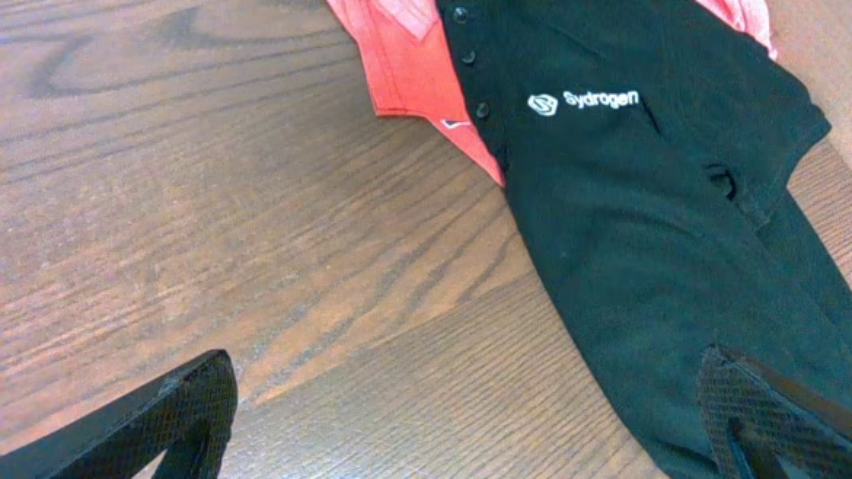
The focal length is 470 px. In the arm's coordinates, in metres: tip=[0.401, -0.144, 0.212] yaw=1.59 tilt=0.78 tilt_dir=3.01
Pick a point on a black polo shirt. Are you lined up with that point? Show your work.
Black polo shirt: pixel (648, 127)
Where the gripper would land if lowered vertically: (412, 384)
Error right in the picture ~ 0.169 m
Error up in the picture ~ 0.184 m
Picture right, in the arm's axes = (cos(yaw), sin(yaw)) = (cos(1.59), sin(1.59)) = (-0.019, 1.000)
Picture up, in the arm's axes = (-sin(yaw), cos(yaw)) = (-1.000, -0.019)
Move = error right * picture right + error up * picture up = 0.169 * (-0.019, 1.000) + 0.184 * (-1.000, -0.019) = (-0.187, 0.166) m
Goal = tip + move = (0.401, -0.144) + (-0.187, 0.166) = (0.214, 0.022) m
Length of the move = sqrt((-0.187)**2 + 0.166**2) = 0.250 m
Lined up (within 0.02 m)? 0.250 >= 0.02, so no
